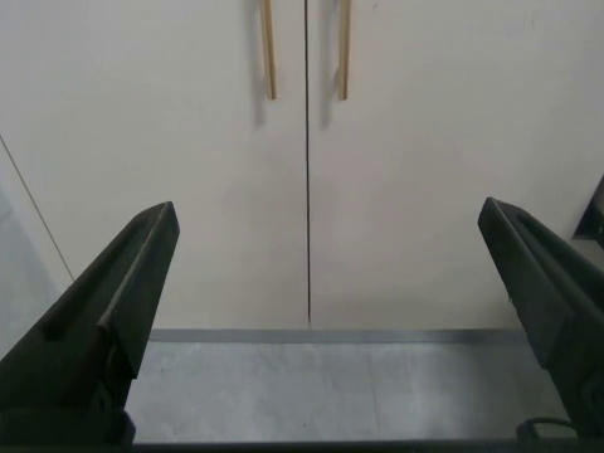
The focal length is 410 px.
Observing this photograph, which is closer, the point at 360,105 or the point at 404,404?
the point at 360,105

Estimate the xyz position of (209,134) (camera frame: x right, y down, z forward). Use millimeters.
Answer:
(-118, -117, 522)

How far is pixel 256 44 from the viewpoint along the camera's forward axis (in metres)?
0.45

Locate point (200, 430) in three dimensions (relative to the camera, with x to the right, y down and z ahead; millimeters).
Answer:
(-181, 366, 722)

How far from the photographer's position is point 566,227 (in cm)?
60.4

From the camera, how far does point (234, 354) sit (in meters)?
0.83

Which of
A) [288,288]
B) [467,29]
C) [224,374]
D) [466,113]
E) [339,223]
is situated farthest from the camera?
[224,374]

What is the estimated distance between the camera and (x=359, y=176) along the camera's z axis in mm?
557

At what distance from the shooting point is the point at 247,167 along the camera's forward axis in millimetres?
551

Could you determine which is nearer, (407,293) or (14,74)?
(14,74)

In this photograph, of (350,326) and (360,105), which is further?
(350,326)

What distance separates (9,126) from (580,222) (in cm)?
81.1

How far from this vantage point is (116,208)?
0.59m

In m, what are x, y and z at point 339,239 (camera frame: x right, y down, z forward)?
(0.057, 0.020, 0.627)

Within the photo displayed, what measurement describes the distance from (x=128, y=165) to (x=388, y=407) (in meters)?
0.61

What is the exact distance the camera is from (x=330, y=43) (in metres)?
0.45

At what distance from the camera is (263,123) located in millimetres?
512

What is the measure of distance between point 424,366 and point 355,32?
0.64 meters

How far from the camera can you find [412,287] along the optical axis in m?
0.69

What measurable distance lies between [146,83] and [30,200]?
270 mm

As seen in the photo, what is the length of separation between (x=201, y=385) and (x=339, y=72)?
0.63 metres

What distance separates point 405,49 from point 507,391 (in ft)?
2.17

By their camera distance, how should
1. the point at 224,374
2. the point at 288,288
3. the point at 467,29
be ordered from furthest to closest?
the point at 224,374
the point at 288,288
the point at 467,29
